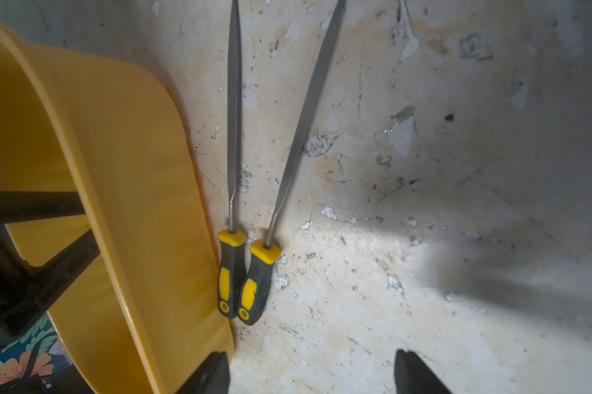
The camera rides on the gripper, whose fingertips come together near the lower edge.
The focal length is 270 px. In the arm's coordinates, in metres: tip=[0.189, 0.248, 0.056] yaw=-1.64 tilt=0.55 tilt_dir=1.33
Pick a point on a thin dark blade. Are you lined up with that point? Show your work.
Thin dark blade: at (330, 39)
Spot straight below the gripper: (362, 291)
Error right in the image: about -0.022 m
Error up in the image: about 0.105 m
Image right, in the arm's axes = (cos(yaw), sin(yaw)) = (cos(-1.64), sin(-1.64)) = (-0.069, -0.998)
Image up, in the arm's axes = (-sin(yaw), cos(yaw)) = (0.998, -0.069)
Move = error right * image right + error up * image up = -0.022 * (-0.069, -0.998) + 0.105 * (0.998, -0.069) = (0.106, 0.015) m
Goal = tip + move = (0.189, 0.248) + (0.106, 0.015) = (0.295, 0.263) m
Distance to move = sqrt(0.106^2 + 0.015^2) = 0.107 m
Lined up (within 0.02 m)? 0.107 >= 0.02, so no
